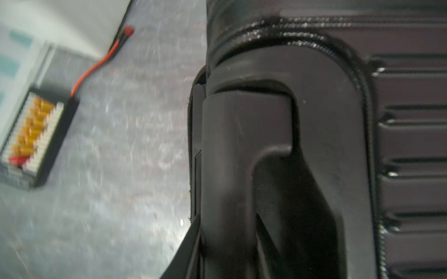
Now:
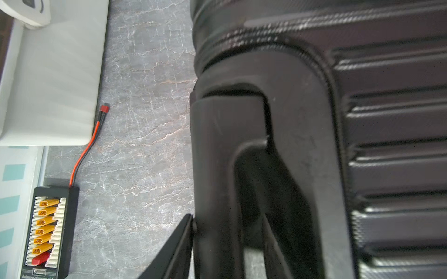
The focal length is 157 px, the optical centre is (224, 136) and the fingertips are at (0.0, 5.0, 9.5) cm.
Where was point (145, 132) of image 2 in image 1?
[165, 67]
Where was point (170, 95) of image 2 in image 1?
[199, 41]
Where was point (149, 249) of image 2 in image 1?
[139, 183]
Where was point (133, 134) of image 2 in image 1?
[151, 66]
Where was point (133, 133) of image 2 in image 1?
[152, 65]
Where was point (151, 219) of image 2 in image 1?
[149, 155]
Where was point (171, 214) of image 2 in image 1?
[171, 155]
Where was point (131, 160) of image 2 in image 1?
[143, 91]
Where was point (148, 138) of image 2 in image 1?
[166, 74]
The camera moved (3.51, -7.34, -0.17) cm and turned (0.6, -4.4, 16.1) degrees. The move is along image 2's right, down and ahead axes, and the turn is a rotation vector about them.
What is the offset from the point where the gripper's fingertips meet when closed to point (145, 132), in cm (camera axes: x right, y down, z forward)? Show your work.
Same point in image 1: (165, 67)
Lens distortion: small, but non-square pixels can throw off triangulation
Estimated depth ≈ 28.8 cm
Right of the camera = (x - centre x) × depth / focal length = (145 - 224) × 28.8 / 157 = -14.5 cm
Down from the camera = (y - centre y) × depth / focal length = (132 - 136) × 28.8 / 157 = -0.7 cm
From the fingertips = (right, down, depth) - fingertips = (-14.5, -0.7, 28.8) - (0.0, 5.0, 9.5) = (-14.5, -5.7, 19.3) cm
If I closed now, would that point be between the fingertips? no
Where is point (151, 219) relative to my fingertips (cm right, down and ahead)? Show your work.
Same point in image 1: (149, 155)
Lens distortion: small, but non-square pixels can throw off triangulation
Estimated depth ≈ 27.2 cm
Right of the camera ≈ -12.7 cm
Down from the camera ≈ 13.5 cm
From the fingertips = (right, down, depth) - fingertips = (-12.7, 13.5, 27.2) - (0.0, 5.0, 9.5) = (-12.7, 8.5, 17.7) cm
If I closed now, would that point be between the fingertips? no
